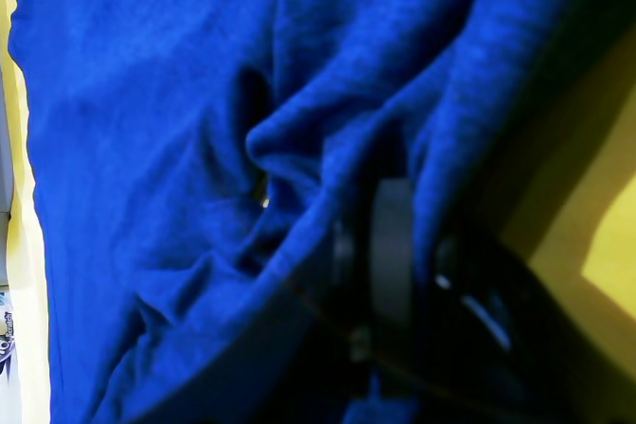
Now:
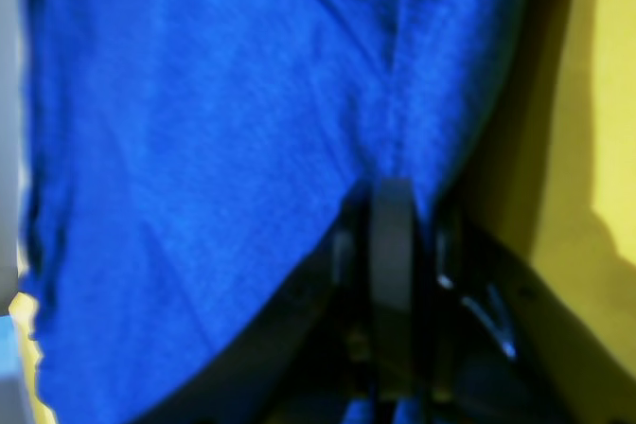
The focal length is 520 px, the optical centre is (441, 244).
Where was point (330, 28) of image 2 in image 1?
out of view
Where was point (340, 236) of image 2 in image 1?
on the gripper
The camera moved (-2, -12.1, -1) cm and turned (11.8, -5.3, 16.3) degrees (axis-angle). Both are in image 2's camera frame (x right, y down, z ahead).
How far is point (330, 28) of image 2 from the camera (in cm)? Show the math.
In image 1: out of view, so can't triangulate
Depth by eye ≈ 14.3 cm
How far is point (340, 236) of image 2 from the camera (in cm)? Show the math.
In image 1: it moves with the camera, so can't triangulate
Depth by eye ≈ 9.5 cm
